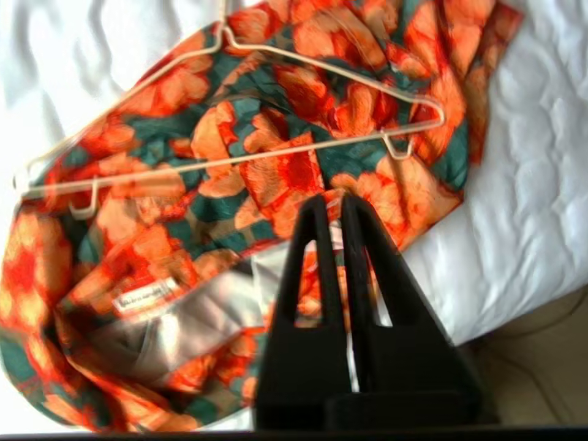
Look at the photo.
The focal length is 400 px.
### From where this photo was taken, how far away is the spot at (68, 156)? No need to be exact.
about 14 inches

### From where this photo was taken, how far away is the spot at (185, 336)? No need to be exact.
about 15 inches

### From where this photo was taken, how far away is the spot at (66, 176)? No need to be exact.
about 14 inches

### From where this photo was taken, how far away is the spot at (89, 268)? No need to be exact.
about 14 inches

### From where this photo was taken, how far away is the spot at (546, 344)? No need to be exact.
about 52 inches

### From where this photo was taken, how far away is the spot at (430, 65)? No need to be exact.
about 16 inches

